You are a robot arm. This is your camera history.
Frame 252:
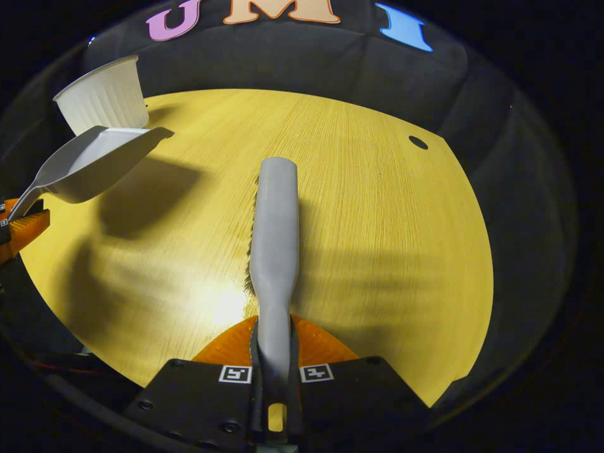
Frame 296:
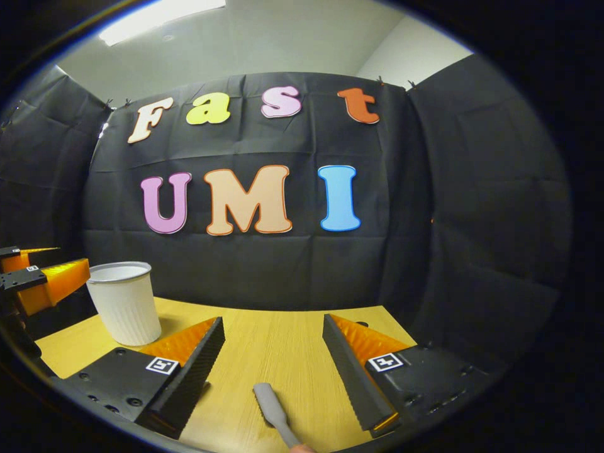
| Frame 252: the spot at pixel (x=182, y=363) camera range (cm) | 5.9 |
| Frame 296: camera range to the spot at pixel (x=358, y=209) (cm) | 68.8 |
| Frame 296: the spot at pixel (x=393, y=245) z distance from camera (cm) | 70.0 |
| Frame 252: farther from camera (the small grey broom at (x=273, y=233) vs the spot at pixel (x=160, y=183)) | spot at pixel (x=160, y=183) |
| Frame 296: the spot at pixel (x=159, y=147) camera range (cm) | 62.4 |
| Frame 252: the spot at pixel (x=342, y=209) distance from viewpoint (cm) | 23.1 |
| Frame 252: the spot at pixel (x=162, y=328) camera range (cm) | 13.3 |
